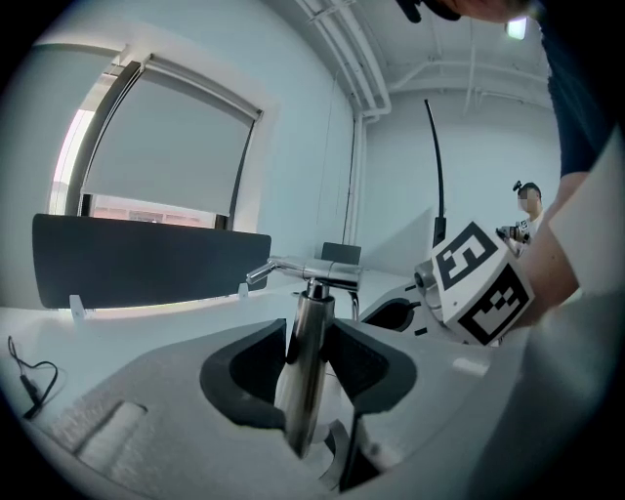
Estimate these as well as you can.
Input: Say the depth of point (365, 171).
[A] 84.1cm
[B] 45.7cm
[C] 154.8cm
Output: [C]
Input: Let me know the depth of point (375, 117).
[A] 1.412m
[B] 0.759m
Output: [A]
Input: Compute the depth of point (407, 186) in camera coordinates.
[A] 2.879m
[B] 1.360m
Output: [B]
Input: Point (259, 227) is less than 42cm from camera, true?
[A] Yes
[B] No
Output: [B]
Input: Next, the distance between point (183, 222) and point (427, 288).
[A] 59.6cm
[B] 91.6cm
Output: [B]
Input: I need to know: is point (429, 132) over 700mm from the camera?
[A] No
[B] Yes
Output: [B]
